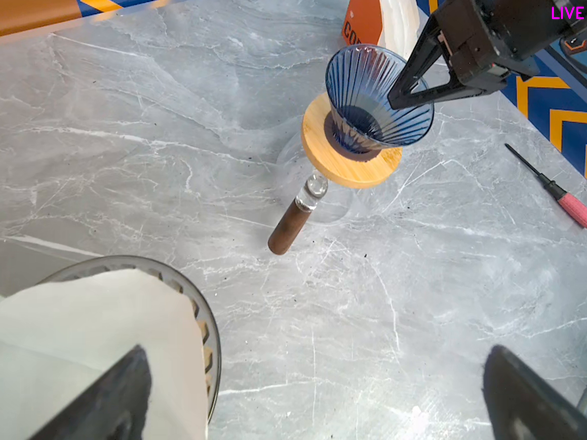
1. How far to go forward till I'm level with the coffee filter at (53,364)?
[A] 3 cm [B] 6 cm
A
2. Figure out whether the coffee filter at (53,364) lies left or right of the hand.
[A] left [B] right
A
